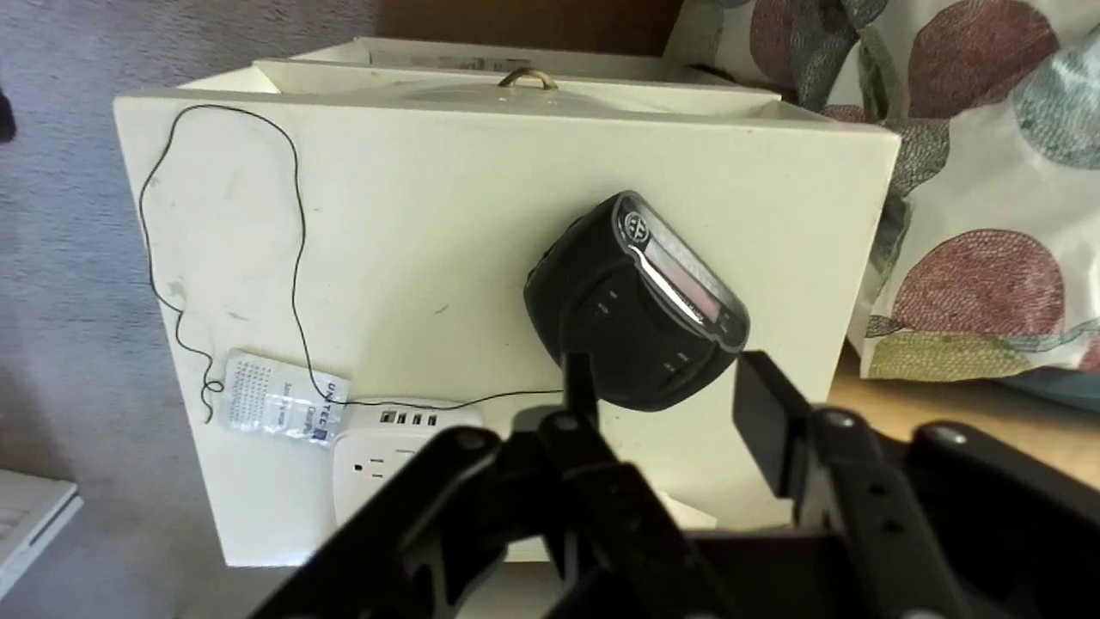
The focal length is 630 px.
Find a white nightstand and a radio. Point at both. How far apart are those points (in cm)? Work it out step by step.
White nightstand: at (430, 205), depth ~ 38.2 cm
Radio: at (637, 319), depth ~ 36.9 cm
Offset across the image ~ 14.1 cm
Depth offset = 38.2 - 36.9 = 1.3 cm
Straight-line distance = sqrt(offset across the image**2 + depth offset**2) = sqrt(14.1**2 + 1.3**2) = 14.2 cm
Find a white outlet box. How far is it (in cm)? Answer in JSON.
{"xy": [378, 455], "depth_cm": 41.2}
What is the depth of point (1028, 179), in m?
0.462
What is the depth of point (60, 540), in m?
1.330
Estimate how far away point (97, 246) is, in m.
1.074
